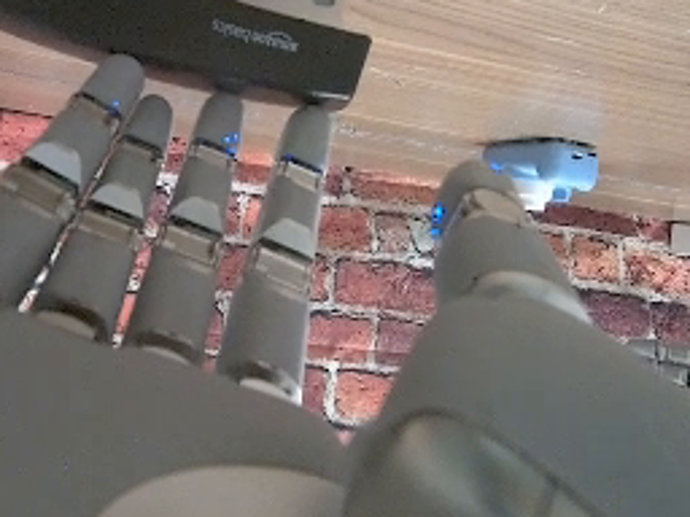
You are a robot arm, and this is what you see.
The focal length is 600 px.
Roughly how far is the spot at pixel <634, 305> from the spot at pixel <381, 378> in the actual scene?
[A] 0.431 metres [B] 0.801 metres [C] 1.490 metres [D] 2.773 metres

[A] 0.431 metres

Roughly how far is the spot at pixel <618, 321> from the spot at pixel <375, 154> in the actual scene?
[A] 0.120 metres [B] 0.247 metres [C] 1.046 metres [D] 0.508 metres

[D] 0.508 metres

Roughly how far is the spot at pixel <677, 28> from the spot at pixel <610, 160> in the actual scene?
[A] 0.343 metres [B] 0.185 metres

[A] 0.343 metres

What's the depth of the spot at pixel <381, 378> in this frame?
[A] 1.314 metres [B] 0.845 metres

[B] 0.845 metres

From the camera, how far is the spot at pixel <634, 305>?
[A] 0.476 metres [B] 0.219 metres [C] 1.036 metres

[C] 1.036 metres

